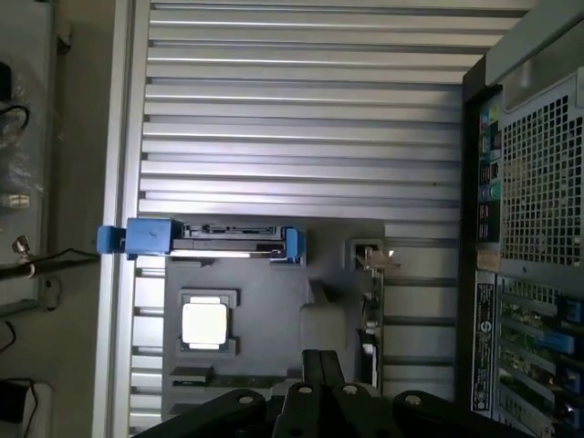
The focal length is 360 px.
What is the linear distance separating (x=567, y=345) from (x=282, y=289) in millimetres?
225

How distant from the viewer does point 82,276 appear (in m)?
1.221

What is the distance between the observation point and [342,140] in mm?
369

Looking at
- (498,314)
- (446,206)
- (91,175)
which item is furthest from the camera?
(91,175)

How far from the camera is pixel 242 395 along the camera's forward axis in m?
0.101

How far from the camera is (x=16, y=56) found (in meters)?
1.124

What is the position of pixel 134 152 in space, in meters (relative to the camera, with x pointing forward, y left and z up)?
(0.374, 0.164, 0.074)

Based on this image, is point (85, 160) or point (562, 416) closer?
point (562, 416)

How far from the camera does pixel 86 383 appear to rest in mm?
1202

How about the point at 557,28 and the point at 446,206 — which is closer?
the point at 557,28

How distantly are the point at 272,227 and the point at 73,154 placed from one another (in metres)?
1.308

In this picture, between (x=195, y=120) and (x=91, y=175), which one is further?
(x=91, y=175)

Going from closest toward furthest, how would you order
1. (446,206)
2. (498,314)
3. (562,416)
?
(562,416)
(498,314)
(446,206)

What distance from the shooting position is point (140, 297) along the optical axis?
36.5 cm

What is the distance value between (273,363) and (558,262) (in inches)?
9.94

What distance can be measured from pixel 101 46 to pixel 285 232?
55.99 inches

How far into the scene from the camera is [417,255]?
0.362m

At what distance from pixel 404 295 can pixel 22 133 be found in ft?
4.115

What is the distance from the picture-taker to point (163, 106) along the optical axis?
37.6 centimetres

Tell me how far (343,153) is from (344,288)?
137mm

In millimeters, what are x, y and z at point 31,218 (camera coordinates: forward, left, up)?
(1109, 810, 15)

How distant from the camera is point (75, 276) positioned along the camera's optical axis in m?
1.221

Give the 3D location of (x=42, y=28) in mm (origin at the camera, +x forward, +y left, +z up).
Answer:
(1144, 800, 627)
